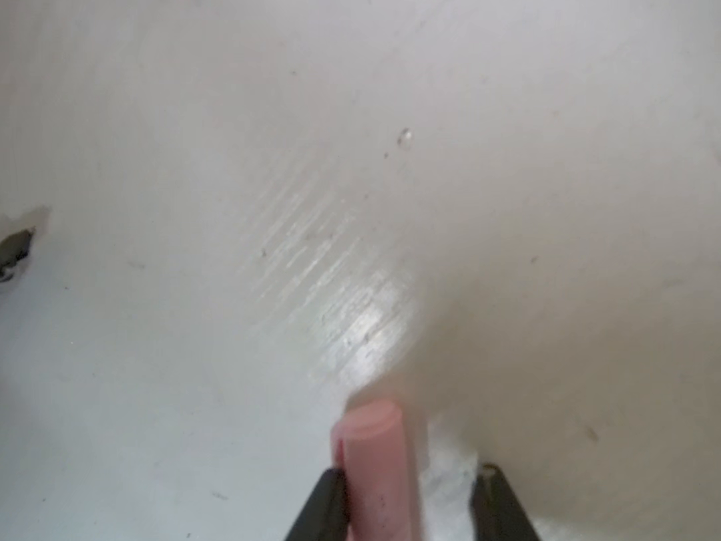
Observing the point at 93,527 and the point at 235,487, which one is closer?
the point at 235,487

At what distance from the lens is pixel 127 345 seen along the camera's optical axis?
114 mm

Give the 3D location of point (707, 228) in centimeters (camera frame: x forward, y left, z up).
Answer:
(6.7, -5.7, 0.6)

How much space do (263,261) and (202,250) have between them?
0.014 m

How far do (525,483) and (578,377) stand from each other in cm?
2.6

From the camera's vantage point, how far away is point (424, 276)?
0.282 ft

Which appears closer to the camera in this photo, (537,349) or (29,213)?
(537,349)

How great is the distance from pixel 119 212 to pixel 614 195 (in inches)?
3.91

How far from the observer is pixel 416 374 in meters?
0.094

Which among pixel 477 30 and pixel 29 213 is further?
pixel 29 213

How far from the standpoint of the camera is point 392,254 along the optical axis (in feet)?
0.283

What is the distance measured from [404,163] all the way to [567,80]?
0.098ft

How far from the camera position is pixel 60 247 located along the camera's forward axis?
0.112m

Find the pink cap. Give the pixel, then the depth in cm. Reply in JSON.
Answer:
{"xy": [381, 494], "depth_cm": 9.5}

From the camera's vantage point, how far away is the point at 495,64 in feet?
0.228

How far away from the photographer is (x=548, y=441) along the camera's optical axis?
0.089m

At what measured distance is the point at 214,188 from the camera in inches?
3.68

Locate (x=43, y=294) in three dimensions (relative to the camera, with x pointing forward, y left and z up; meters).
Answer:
(0.118, 0.075, -0.005)
